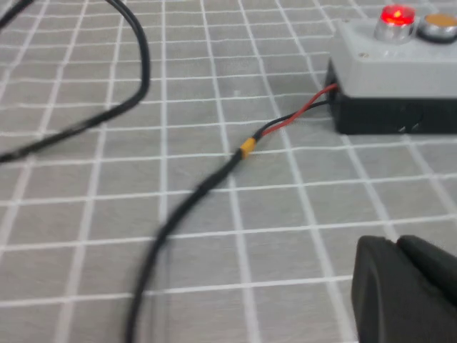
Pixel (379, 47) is 7 cm above the work surface.
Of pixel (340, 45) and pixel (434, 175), pixel (340, 45) is higher.
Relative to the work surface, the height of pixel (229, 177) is 0 cm.
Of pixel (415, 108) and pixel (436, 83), pixel (415, 108) is lower.
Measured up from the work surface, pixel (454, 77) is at 5 cm.
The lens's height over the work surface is 21 cm.
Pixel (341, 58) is 5 cm above the work surface.
